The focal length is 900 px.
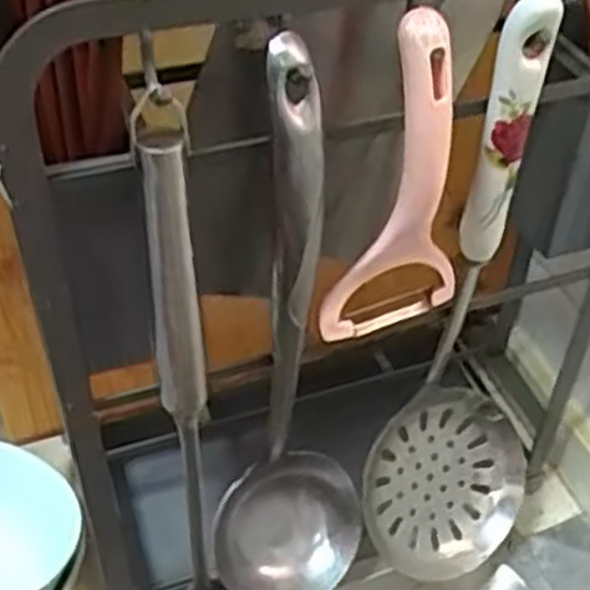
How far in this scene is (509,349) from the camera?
641 mm

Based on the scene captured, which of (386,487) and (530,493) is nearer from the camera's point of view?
(386,487)

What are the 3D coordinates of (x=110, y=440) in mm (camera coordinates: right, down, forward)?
(-110, 86, 541)

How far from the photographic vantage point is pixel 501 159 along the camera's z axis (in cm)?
37.9

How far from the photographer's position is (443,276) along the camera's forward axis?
1.380 feet

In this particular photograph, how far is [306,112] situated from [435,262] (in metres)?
0.113

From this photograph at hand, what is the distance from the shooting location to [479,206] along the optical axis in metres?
0.395

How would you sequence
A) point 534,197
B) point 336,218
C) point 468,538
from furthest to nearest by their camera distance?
point 468,538 > point 534,197 > point 336,218

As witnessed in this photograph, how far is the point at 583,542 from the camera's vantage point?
23.47 inches

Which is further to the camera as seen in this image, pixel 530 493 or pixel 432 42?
pixel 530 493

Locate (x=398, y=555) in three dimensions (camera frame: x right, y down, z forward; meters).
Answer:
(0.063, 0.157, 0.535)

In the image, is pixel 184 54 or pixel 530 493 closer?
pixel 184 54

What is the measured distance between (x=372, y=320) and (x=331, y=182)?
0.224 feet

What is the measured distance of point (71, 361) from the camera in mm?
381

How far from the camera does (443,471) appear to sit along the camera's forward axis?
549 millimetres

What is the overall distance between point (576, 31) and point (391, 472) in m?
0.266

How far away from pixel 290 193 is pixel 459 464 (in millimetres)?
268

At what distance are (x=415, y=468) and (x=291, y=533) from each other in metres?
0.086

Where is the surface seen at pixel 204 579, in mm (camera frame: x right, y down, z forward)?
(-51, 161, 508)

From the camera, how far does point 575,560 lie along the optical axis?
1.914 ft

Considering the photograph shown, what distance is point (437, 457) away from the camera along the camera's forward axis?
54.4cm

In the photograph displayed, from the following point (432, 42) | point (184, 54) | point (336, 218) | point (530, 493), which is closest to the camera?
point (432, 42)

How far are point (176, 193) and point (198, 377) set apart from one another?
0.092 m
